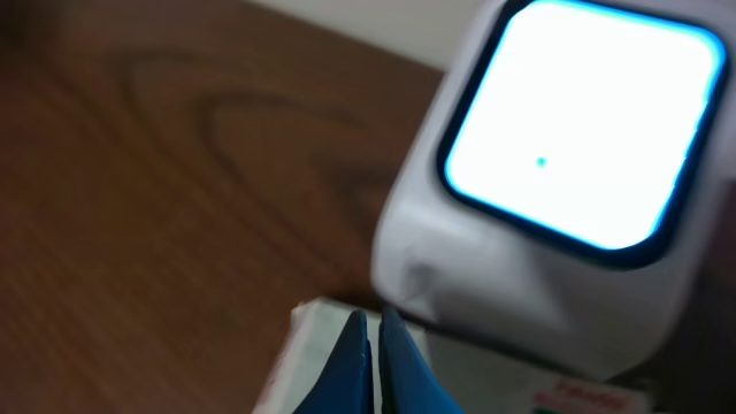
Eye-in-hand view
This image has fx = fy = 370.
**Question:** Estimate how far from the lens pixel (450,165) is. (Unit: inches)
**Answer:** 4.7

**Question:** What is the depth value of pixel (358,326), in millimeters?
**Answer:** 82

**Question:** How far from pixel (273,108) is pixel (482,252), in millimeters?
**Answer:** 168

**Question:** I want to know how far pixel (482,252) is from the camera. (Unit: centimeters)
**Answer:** 11.3

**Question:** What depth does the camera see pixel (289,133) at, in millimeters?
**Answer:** 221

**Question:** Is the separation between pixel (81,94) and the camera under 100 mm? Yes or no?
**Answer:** No

